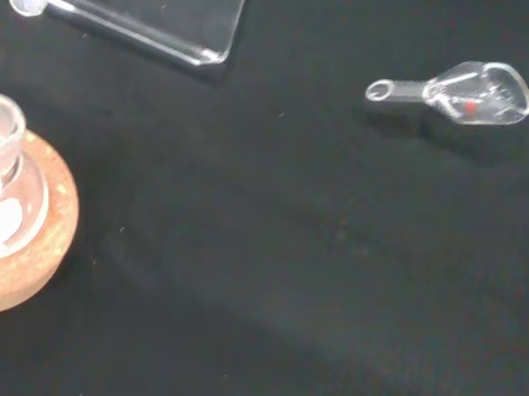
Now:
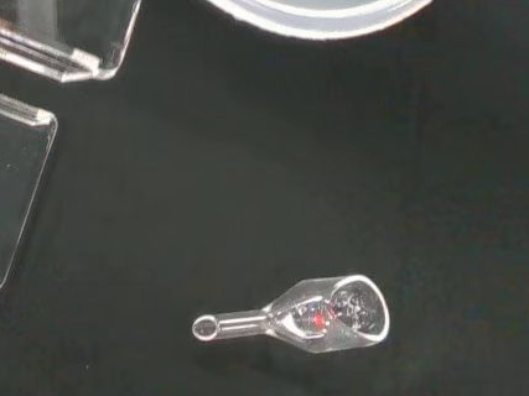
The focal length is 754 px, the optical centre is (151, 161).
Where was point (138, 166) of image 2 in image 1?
out of view
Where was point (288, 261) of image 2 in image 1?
[439, 65]
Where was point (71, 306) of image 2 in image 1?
[269, 77]
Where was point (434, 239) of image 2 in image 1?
out of view
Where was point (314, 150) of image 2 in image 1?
out of view
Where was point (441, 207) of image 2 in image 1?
out of view
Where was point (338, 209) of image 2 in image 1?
[478, 31]
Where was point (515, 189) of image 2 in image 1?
out of view
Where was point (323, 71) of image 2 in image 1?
out of view
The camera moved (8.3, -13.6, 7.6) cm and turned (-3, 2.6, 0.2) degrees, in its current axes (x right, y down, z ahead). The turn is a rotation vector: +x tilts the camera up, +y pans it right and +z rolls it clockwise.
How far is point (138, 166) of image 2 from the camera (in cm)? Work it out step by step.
In image 1: out of view, so can't triangulate
Depth ≈ 38.5 cm
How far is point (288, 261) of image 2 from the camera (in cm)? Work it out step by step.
In image 1: (439, 65)
Lens distortion: small
With the camera's turn undone = (439, 65) rotated by (3, -2.6, -0.2) degrees = (402, 26)
Shift in y = 26 − 261 = -235 px
Pixels from centre = 26 − 161 = -135 px
Depth = (focal length × move down − pixels from centre × move ahead) ÷ shift = (754 × (-13.6) − (-135) × 7.6) ÷ (-235) = (-10254.4 − (-1026)) ÷ (-235) = -9228.4 ÷ (-235) = 39.3 cm
